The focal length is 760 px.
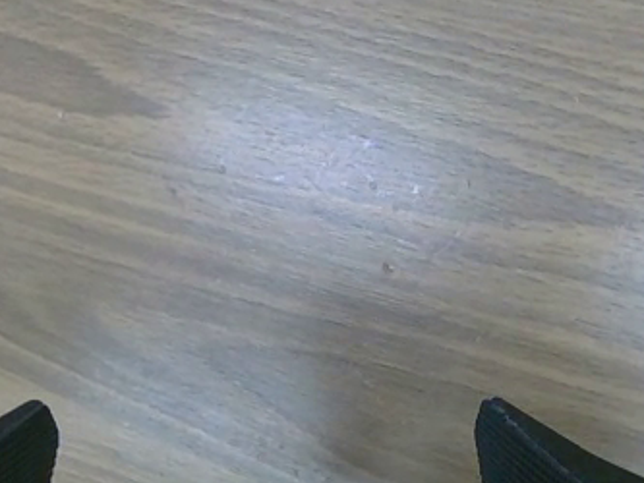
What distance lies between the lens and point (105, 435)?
0.752 feet

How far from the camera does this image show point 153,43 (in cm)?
23.1

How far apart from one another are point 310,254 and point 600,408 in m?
0.086

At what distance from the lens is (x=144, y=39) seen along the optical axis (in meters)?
0.232

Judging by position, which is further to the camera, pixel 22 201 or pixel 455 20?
pixel 22 201

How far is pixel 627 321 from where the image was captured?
7.45 inches

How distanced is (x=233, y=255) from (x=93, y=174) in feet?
0.174

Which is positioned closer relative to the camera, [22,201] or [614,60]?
[614,60]

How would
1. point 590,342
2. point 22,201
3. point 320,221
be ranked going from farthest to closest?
point 22,201
point 320,221
point 590,342

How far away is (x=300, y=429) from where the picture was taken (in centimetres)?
21.1

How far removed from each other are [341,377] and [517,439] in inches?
3.57

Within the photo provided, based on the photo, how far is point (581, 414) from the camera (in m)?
0.191

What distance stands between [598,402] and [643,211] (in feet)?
0.159

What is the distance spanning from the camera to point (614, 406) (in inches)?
7.43

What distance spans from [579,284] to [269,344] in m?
0.085

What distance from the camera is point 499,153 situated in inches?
7.89

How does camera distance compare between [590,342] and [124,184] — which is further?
[124,184]

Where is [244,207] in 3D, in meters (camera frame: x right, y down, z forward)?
(-0.022, -0.009, 0.220)

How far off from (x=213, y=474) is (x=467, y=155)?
116 mm

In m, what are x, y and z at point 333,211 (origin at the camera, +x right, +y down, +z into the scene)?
(0.003, -0.008, 0.212)

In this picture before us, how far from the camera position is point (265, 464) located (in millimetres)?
214

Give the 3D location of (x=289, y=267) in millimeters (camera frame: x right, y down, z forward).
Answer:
(-9, 8, 215)

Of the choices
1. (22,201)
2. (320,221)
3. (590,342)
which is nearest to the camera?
(590,342)
